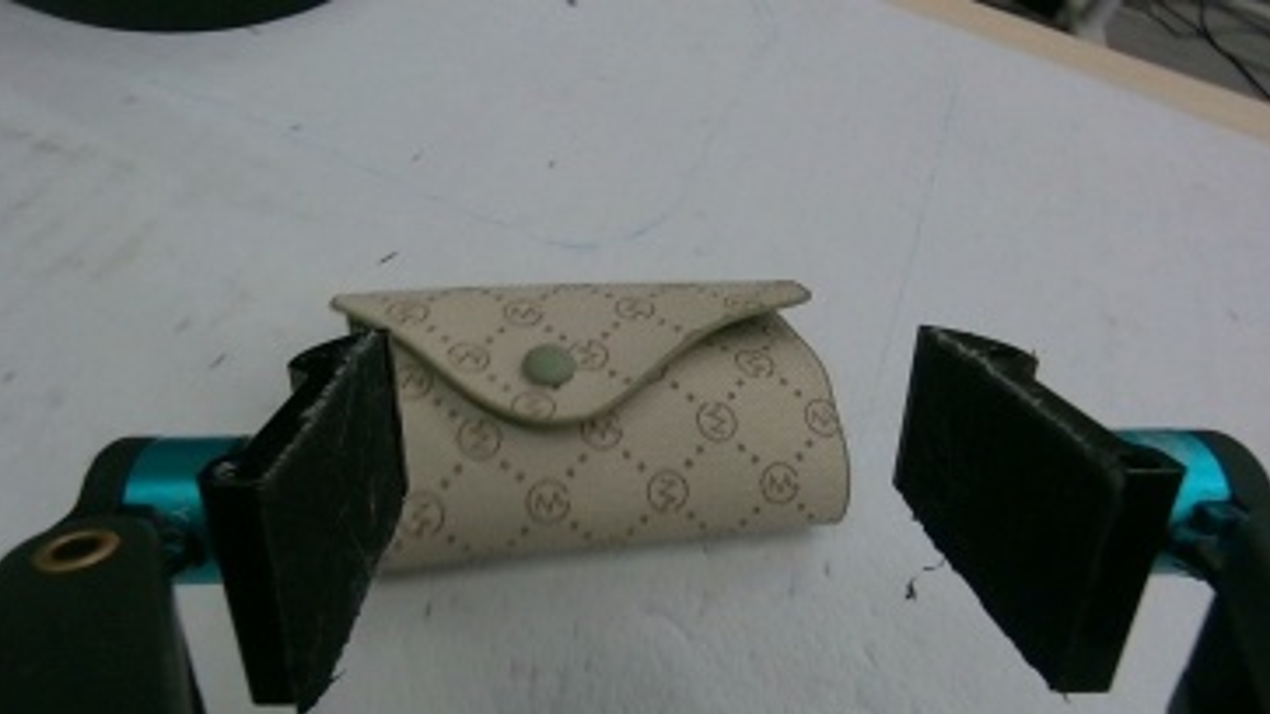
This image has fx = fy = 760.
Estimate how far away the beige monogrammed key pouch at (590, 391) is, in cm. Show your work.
Physical size: about 5.6 cm
Edges: (580, 288), (607, 545)
Size in the image = sqrt((607 - 580)^2 + (545 - 288)^2) = 258 px
Depth = focal length * physical size / size in the image = 760 * 5.6 / 258 = 16.5 cm
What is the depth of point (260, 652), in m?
0.075
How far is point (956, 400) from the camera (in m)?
0.099
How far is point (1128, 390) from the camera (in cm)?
20.9
